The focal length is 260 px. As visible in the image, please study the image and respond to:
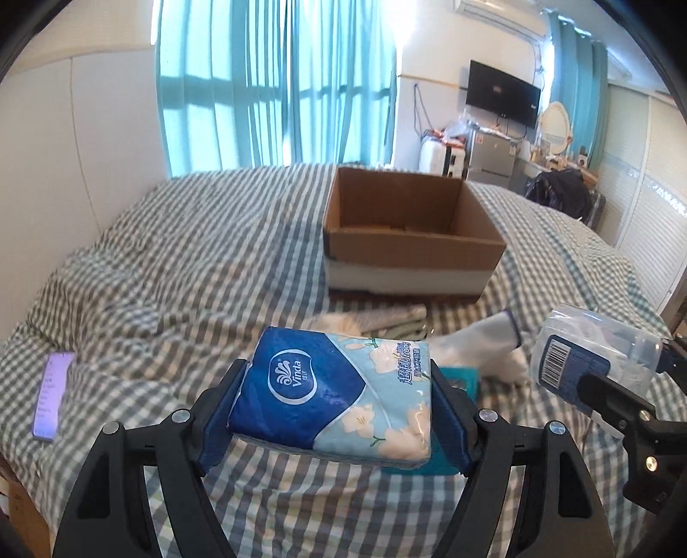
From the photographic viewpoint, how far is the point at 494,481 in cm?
4.6

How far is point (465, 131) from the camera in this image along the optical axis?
5.060 ft

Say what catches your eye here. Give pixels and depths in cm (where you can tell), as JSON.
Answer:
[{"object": "folded striped cloth", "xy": [386, 320], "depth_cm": 31.4}, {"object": "purple strip", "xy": [53, 394]}, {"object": "blue Vinda tissue pack", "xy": [335, 394], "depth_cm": 8.9}, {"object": "open cardboard box", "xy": [408, 227]}]

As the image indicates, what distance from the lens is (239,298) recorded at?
324 mm

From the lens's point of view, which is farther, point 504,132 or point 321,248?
point 504,132

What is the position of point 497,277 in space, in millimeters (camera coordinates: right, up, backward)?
(264, 25, -366)

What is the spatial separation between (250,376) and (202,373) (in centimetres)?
19.2

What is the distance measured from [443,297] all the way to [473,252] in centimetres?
8.1

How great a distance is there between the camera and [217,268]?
0.355 m

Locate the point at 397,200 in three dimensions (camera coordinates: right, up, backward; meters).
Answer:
(0.109, 0.159, -0.425)

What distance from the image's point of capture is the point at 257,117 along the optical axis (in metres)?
1.315

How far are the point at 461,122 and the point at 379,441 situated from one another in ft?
7.468

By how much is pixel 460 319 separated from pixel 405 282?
0.316 feet

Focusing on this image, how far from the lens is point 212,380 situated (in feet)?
0.788

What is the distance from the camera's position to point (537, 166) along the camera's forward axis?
147.2 cm

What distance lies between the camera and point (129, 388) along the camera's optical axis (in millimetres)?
197

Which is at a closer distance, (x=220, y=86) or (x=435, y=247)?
(x=435, y=247)

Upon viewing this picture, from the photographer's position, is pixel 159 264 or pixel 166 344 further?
pixel 159 264
